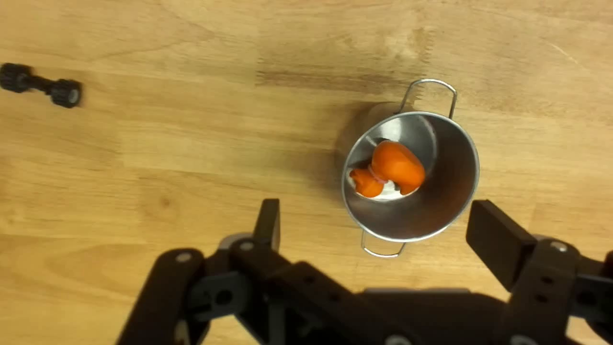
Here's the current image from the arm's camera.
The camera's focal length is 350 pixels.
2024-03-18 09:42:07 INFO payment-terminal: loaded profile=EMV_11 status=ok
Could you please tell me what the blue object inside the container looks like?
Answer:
The object inside the container is orange rather than blue, and it has a rounded, lumpy shape.
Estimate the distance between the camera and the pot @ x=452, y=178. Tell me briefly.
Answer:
Maybe 11.0 inches.
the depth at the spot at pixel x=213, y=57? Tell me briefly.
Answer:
Maybe 10.9 inches.
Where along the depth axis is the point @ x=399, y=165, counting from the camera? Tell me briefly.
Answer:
Close to 10.6 inches.
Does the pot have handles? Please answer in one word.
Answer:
Yes
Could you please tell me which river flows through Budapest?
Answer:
The Danube
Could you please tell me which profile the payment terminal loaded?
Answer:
The payment terminal loaded profile EMV_11.
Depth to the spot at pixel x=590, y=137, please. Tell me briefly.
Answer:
Depth: 12.0 inches.
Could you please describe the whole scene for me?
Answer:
A metal pot with two wire handles sits on a light wooden surface, with a rounded orange object inside it. A small black item shaped like a dumbbell or a pair of wheels on an axle lies at the left. Black gripper parts are visible along the bottom edge.
